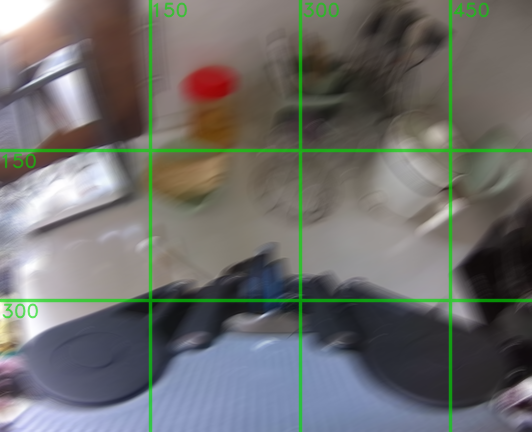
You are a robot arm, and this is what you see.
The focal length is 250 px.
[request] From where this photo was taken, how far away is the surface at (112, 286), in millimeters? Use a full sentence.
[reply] From the lens, the surface at (112, 286) is about 349mm away.
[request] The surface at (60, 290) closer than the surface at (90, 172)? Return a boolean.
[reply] true
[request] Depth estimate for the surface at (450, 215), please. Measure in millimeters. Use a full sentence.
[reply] From where the picture was taken, the surface at (450, 215) is about 413mm away.
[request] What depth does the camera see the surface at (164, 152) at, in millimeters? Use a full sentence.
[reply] The surface at (164, 152) has a depth from the camera of 433mm.
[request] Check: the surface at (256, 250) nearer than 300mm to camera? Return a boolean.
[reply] false
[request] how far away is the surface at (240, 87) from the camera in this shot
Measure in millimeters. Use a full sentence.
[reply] Seen from the camera, the surface at (240, 87) lies at a depth of 444mm.
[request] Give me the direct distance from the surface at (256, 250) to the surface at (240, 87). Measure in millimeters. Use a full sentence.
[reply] A string stretched from the surface at (256, 250) to the surface at (240, 87) would measure 311mm.
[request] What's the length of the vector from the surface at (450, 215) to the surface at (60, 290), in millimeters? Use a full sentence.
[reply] A string stretched from the surface at (450, 215) to the surface at (60, 290) would measure 770mm.
